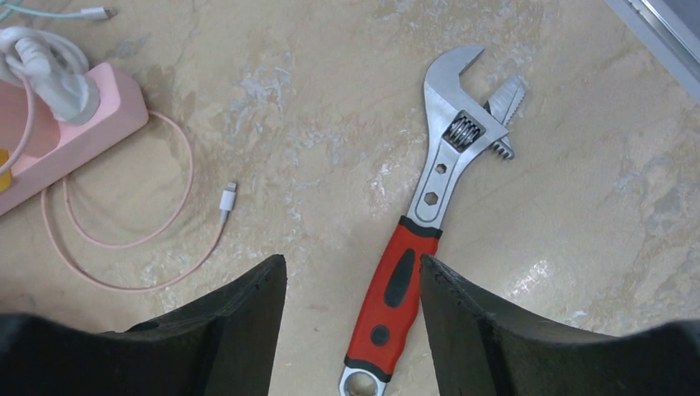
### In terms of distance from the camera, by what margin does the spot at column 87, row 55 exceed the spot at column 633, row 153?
0.055 m

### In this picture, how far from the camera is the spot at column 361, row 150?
0.254 m

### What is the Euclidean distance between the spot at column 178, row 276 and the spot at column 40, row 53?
0.170 m

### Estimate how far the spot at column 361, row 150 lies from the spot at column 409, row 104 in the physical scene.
0.047 m

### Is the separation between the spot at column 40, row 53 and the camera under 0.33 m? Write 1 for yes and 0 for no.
1

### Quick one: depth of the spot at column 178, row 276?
0.271 m

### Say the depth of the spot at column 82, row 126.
0.240 m

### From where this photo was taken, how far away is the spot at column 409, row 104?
0.250 m

